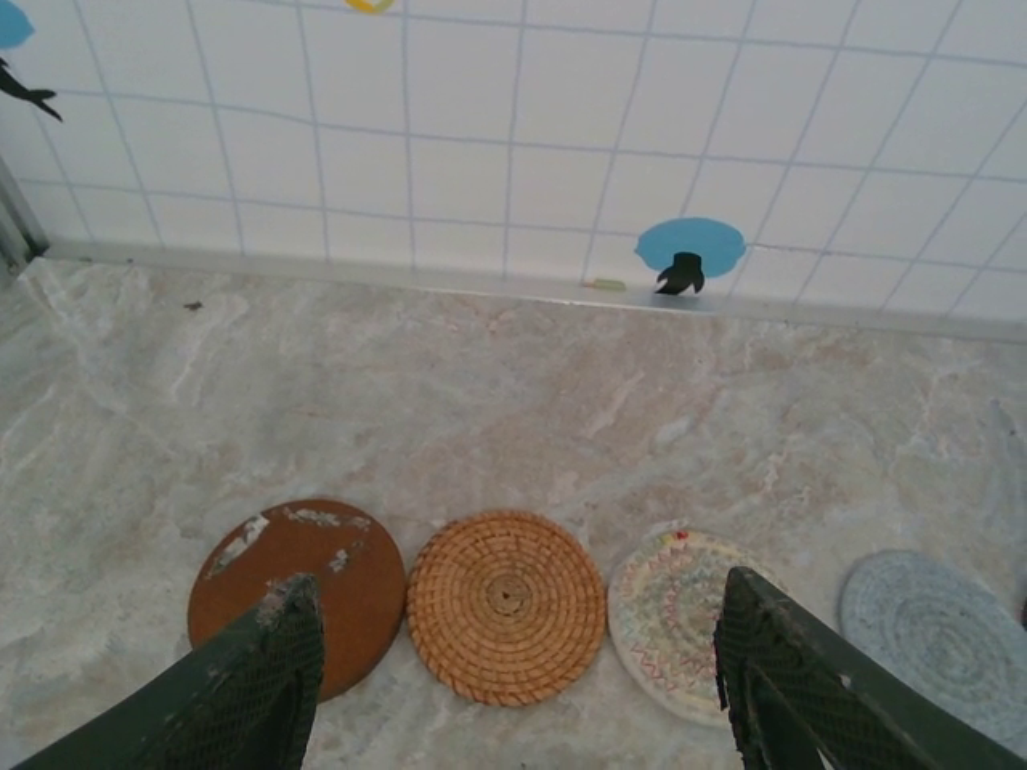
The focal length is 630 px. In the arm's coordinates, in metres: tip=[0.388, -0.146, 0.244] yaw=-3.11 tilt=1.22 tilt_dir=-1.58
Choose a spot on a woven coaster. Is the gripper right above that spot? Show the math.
Woven coaster: pixel (504, 597)
Where the gripper would land: below the picture
Error right in the picture ~ 0.015 m
Error up in the picture ~ 0.106 m
Picture right, in the arm's axes = (cos(yaw), sin(yaw)) = (cos(-3.11), sin(-3.11)) = (-1.000, -0.032)
Picture up, in the arm's axes = (-sin(yaw), cos(yaw)) = (0.032, -1.000)
Move = error right * picture right + error up * picture up = 0.015 * (-1.000, -0.032) + 0.106 * (0.032, -1.000) = (-0.012, -0.106) m
Goal = tip + move = (0.388, -0.146) + (-0.012, -0.106) = (0.376, -0.252) m
Length of the move = sqrt((-0.012)**2 + (-0.106)**2) = 0.107 m
Lined up (within 0.02 m)? 0.107 >= 0.02, so no
